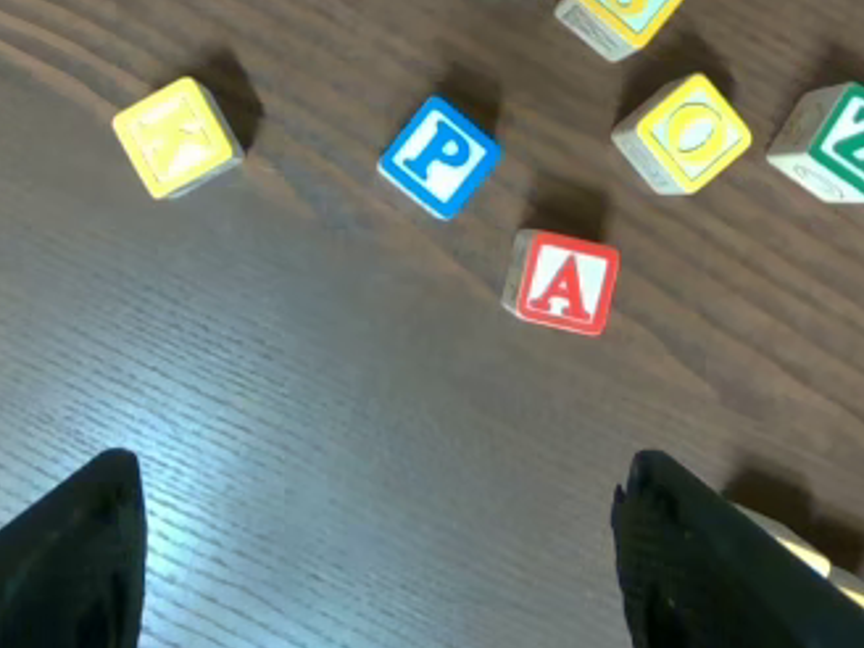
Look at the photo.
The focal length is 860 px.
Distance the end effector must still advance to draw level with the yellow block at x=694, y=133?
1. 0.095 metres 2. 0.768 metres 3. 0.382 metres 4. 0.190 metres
4.

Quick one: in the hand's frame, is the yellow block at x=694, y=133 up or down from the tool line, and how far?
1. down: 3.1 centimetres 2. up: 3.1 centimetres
1.

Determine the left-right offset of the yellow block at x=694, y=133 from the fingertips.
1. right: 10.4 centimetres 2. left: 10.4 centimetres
1.

